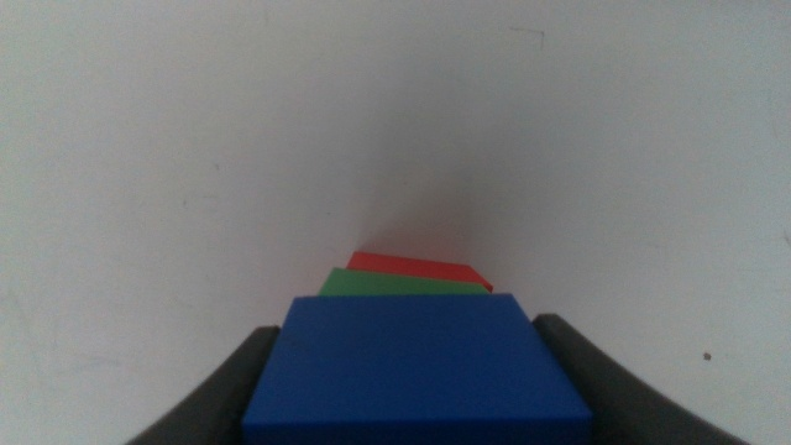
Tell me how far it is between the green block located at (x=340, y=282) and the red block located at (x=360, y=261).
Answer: 3.1cm or so.
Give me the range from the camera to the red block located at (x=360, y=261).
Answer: Roughly 22.9cm from the viewpoint.
